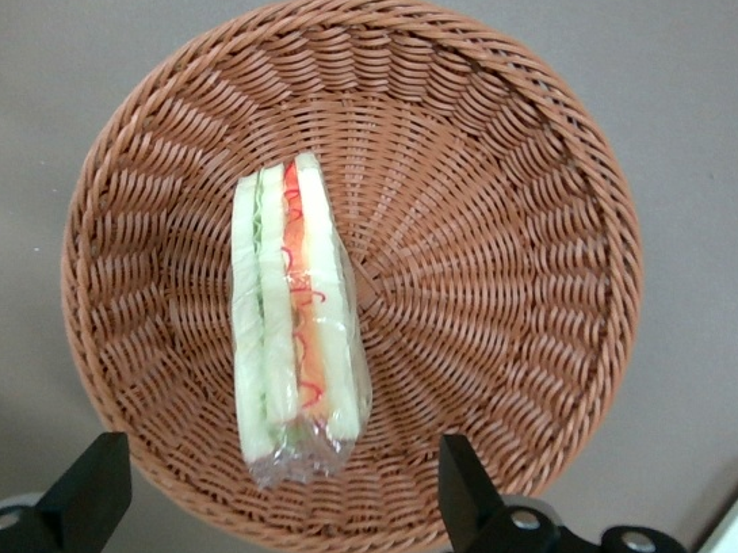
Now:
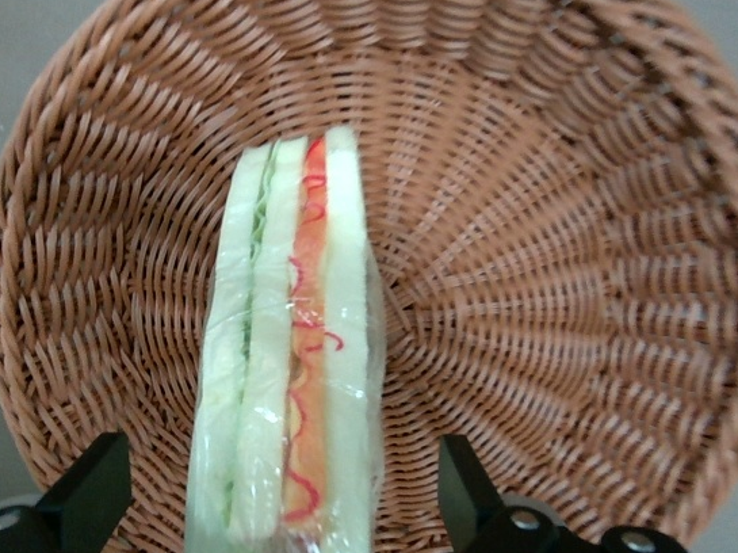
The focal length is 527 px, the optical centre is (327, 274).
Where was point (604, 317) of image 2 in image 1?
[525, 263]
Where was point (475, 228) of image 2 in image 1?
[415, 210]
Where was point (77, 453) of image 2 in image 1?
[147, 422]
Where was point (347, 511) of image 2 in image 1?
[340, 395]
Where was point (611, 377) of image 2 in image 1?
[539, 309]
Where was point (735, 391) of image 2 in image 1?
[611, 296]
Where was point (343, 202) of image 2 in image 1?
[313, 205]
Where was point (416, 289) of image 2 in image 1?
[379, 262]
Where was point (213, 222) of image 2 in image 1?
[223, 236]
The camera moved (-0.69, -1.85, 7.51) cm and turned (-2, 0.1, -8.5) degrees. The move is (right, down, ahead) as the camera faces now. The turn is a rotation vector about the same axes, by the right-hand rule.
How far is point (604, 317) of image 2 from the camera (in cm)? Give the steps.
Same point in image 1: (525, 263)
Lens distortion: small
Corrected for the turn = (525, 263) rotated by (2, -0.1, 8.5) degrees = (525, 274)
Disparity in x = 525 - 604 = -79 px
Pixels from centre = 525 - 327 = 198 px
Depth = (focal length * move right - pixels from centre * move ahead) / disparity = (527 * (-0.69) - 198 * 7.51) / (-79) = (-363.63 - 1486.98) / (-79) = -1850.61 / (-79) = 23.4 cm
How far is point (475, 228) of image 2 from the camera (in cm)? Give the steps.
Same point in image 1: (415, 210)
Lens distortion: small
Corrected for the turn = (415, 210) rotated by (2, -0.1, 8.5) degrees = (424, 205)
Disparity in x = 424 - 475 = -51 px
Pixels from centre = 424 - 327 = 97 px
Depth = (focal length * move right - pixels from centre * move ahead) / disparity = (527 * (-0.69) - 97 * 7.51) / (-51) = (-363.63 - 728.47) / (-51) = -1092.1 / (-51) = 21.4 cm
